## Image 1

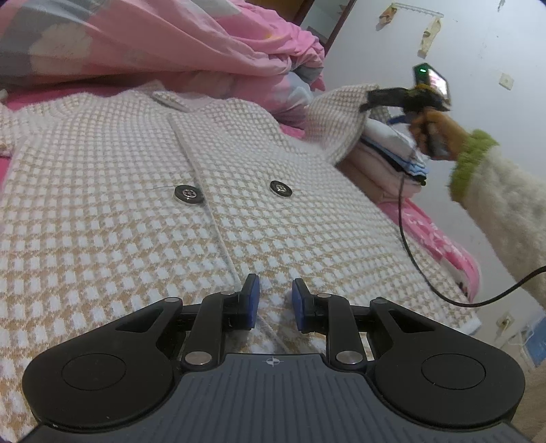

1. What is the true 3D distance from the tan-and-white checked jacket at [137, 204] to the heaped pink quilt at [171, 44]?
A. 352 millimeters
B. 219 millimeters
A. 352 millimeters
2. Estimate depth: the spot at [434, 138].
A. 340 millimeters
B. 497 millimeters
A. 340 millimeters
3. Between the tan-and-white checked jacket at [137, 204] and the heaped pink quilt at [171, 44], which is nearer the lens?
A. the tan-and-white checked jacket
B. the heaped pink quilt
A. the tan-and-white checked jacket
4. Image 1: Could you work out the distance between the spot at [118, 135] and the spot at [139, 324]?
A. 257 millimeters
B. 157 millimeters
A. 257 millimeters
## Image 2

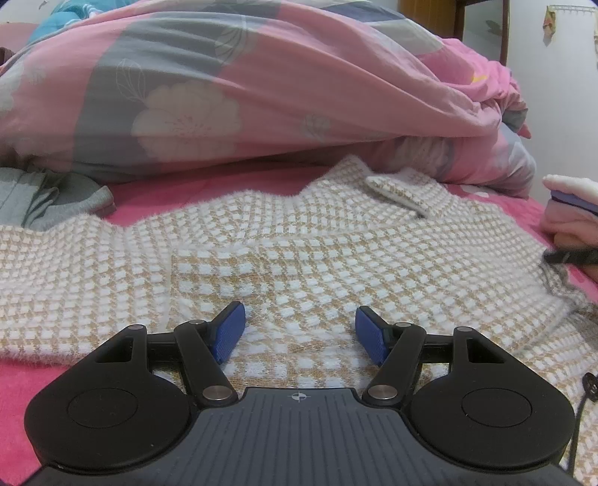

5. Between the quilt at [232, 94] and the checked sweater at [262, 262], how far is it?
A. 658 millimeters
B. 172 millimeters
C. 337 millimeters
B. 172 millimeters
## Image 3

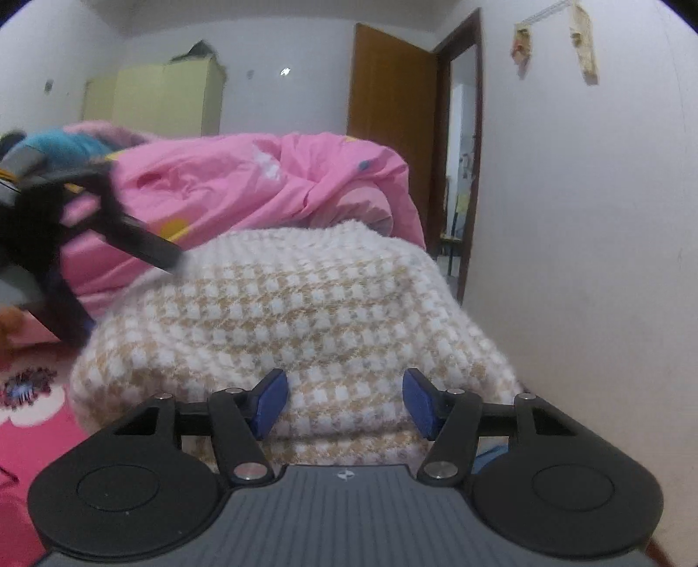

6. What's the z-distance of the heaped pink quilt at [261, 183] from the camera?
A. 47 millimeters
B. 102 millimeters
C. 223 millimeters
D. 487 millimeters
D. 487 millimeters
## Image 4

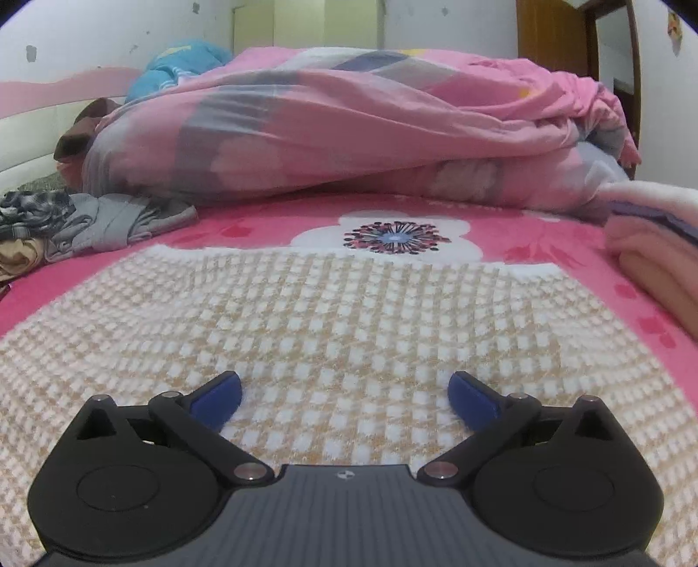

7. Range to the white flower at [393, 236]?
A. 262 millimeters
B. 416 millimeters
B. 416 millimeters
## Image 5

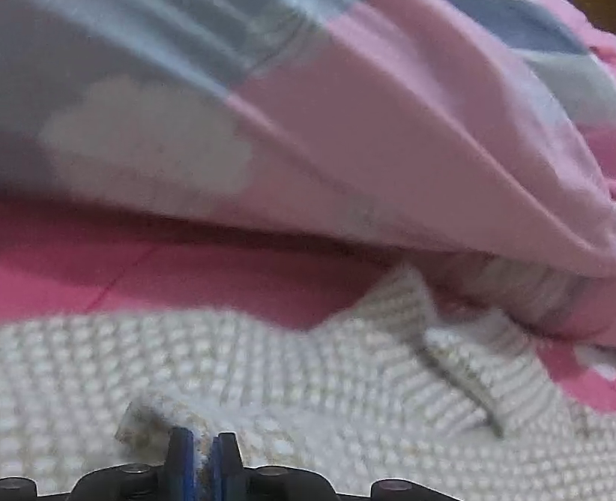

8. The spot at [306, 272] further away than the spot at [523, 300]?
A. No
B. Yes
A. No
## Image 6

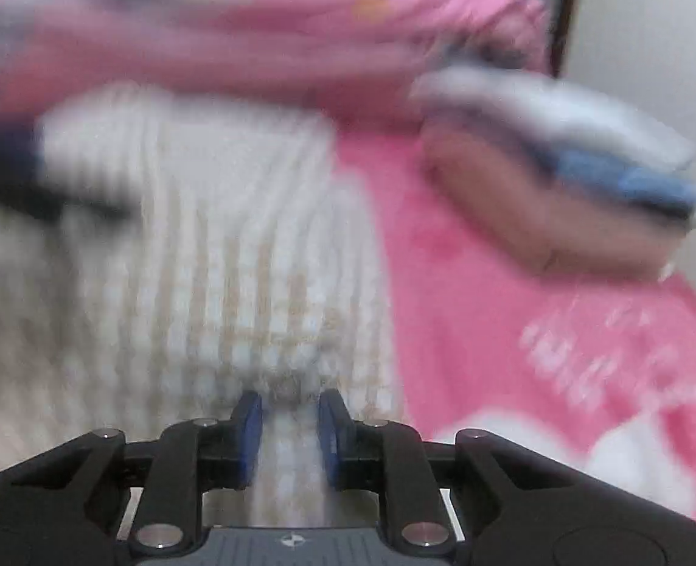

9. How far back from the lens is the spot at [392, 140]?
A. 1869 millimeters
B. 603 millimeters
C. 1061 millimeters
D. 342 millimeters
B. 603 millimeters
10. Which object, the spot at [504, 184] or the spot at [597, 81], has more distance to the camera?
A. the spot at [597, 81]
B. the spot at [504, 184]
A. the spot at [597, 81]
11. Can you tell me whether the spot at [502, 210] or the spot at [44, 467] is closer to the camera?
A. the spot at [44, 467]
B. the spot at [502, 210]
A. the spot at [44, 467]
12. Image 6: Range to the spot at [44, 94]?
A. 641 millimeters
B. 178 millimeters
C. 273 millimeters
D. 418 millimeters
D. 418 millimeters
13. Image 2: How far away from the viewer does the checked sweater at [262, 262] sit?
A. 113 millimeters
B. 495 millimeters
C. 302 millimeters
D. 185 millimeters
D. 185 millimeters
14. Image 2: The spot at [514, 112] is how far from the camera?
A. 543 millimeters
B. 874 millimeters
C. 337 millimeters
A. 543 millimeters
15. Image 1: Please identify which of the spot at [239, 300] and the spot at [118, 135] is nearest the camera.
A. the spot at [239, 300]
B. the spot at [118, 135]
A. the spot at [239, 300]
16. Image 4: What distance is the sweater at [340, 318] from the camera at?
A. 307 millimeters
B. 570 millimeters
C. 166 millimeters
C. 166 millimeters
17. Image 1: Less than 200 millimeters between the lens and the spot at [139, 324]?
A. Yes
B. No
A. Yes
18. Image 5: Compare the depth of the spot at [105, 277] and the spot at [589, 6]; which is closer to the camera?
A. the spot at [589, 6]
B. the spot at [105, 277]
B. the spot at [105, 277]
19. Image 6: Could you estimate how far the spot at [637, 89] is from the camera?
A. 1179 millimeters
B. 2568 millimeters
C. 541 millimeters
A. 1179 millimeters
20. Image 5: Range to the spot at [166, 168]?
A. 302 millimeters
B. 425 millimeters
A. 302 millimeters
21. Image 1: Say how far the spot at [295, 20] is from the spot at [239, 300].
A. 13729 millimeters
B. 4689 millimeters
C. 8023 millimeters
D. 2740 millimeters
D. 2740 millimeters
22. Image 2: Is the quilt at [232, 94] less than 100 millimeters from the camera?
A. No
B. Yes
A. No
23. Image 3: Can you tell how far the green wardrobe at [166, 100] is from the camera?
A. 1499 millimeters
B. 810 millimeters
A. 1499 millimeters
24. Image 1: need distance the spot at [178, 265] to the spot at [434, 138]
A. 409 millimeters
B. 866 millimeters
A. 409 millimeters
